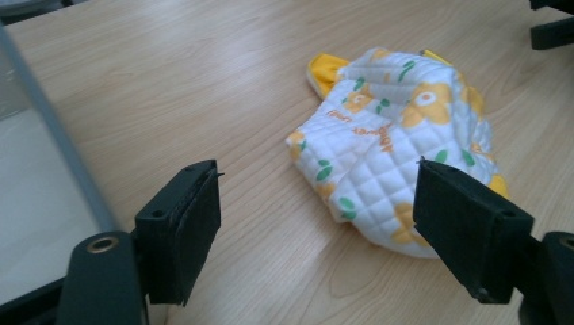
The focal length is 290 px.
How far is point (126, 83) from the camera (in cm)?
29.3
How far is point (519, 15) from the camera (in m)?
0.381
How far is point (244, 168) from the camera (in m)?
0.233
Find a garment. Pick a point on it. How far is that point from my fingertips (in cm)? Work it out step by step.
Where the fingertips would meet: pixel (312, 182), depth ≈ 11.4 cm
Garment: pixel (400, 148), depth ≈ 16.8 cm
Ahead = object depth - fingertip depth = 16.8 - 11.4 = 5.4 cm
Right of the fingertips ≈ 5.5 cm
Down from the fingertips ≈ -1.6 cm
Distance = √(ahead² + right² + down²) = √(5.4² + 5.5² + (-1.6)²) = 7.9 cm
